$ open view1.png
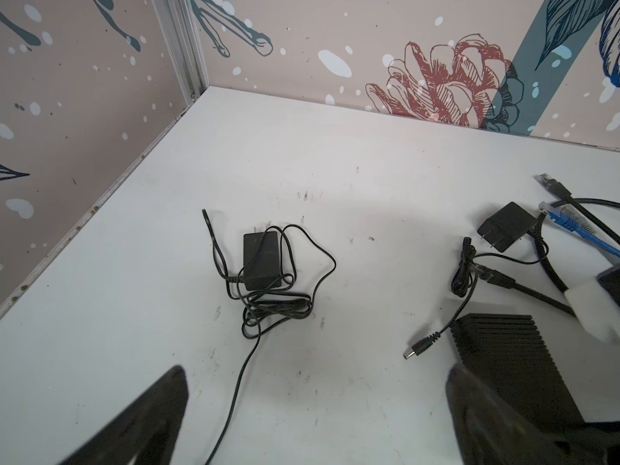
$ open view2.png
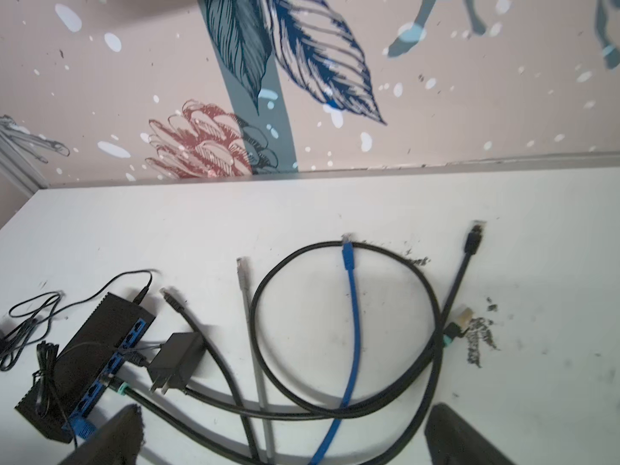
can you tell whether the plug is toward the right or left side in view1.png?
right
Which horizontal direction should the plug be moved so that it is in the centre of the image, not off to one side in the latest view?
right
